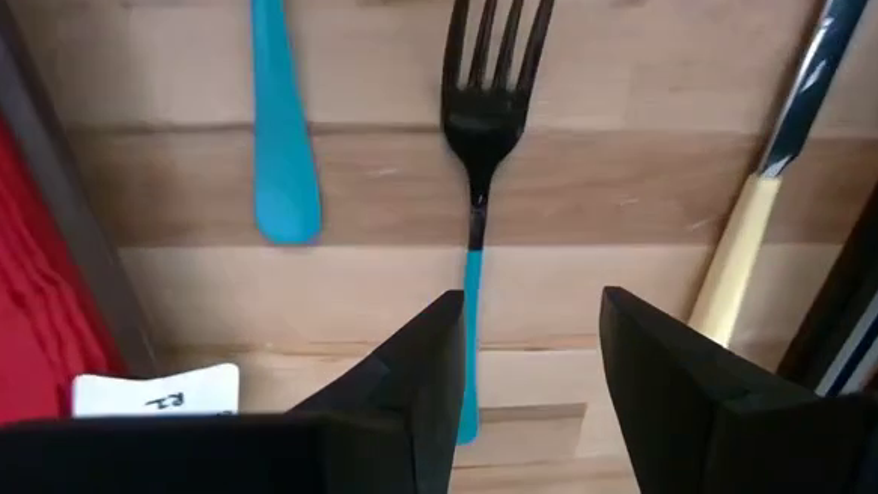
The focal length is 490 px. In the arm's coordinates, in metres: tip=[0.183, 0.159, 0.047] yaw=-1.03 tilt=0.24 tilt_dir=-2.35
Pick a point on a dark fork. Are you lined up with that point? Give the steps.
Dark fork: pixel (484, 109)
Going straight down, the gripper lands at: (501, 173)
Offset right in the image ≈ -0.006 m
Offset up in the image ≈ 0.022 m
Image right, in the arm's axes = (cos(yaw), sin(yaw)) = (cos(-1.03), sin(-1.03)) = (0.515, -0.857)
Image up, in the arm's axes = (-sin(yaw), cos(yaw)) = (0.857, 0.515)
Move = offset right · image right + offset up · image up = -0.006 · (0.515, -0.857) + 0.022 · (0.857, 0.515) = (0.016, 0.016) m
New position = tip + move = (0.183, 0.159) + (0.016, 0.016) = (0.199, 0.175) m
Distance to move = √(0.016² + 0.016²) = 0.023 m
Lined up (within 0.02 m)? 0.023 ≥ 0.02, so no
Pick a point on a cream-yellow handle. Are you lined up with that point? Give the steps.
Cream-yellow handle: pixel (714, 314)
Going straight down, the gripper lands at: (501, 173)
Offset right in the image ≈ 0.085 m
Offset up in the image ≈ -0.062 m
Image right, in the arm's axes = (cos(yaw), sin(yaw)) = (cos(-1.03), sin(-1.03)) = (0.515, -0.857)
Image up, in the arm's axes = (-sin(yaw), cos(yaw)) = (0.857, 0.515)
Move = offset right · image right + offset up · image up = 0.085 · (0.515, -0.857) + (-0.062) · (0.857, 0.515) = (-0.009, -0.105) m
New position = tip + move = (0.183, 0.159) + (-0.009, -0.105) = (0.174, 0.054) m
Distance to move = √((-0.009)² + (-0.105)²) = 0.105 m
Lined up (within 0.02 m)? 0.105 ≥ 0.02, so no
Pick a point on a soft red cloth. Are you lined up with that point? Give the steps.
Soft red cloth: pixel (51, 342)
Going straight down, the gripper lands at: (501, 173)
Offset right in the image ≈ -0.151 m
Offset up in the image ≈ -0.045 m
Image right, in the arm's axes = (cos(yaw), sin(yaw)) = (cos(-1.03), sin(-1.03)) = (0.515, -0.857)
Image up, in the arm's axes = (-sin(yaw), cos(yaw)) = (0.857, 0.515)
Move = offset right · image right + offset up · image up = -0.151 · (0.515, -0.857) + (-0.045) · (0.857, 0.515) = (-0.116, 0.106) m
New position = tip + move = (0.183, 0.159) + (-0.116, 0.106) = (0.067, 0.265) m
Distance to move = √((-0.116)² + 0.106²) = 0.157 m
Lined up (within 0.02 m)? 0.157 ≥ 0.02, so no
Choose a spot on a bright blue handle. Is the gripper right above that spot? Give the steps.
Bright blue handle: pixel (286, 184)
Going straight down, the gripper lands at: (501, 173)
Offset right in the image ≈ -0.067 m
Offset up in the image ≈ 0.003 m
Image right, in the arm's axes = (cos(yaw), sin(yaw)) = (cos(-1.03), sin(-1.03)) = (0.515, -0.857)
Image up, in the arm's axes = (-sin(yaw), cos(yaw)) = (0.857, 0.515)
Move = offset right · image right + offset up · image up = -0.067 · (0.515, -0.857) + 0.003 · (0.857, 0.515) = (-0.032, 0.059) m
New position = tip + move = (0.183, 0.159) + (-0.032, 0.059) = (0.151, 0.218) m
Distance to move = √((-0.032)² + 0.059²) = 0.067 m
Lined up (within 0.02 m)? 0.067 ≥ 0.02, so no
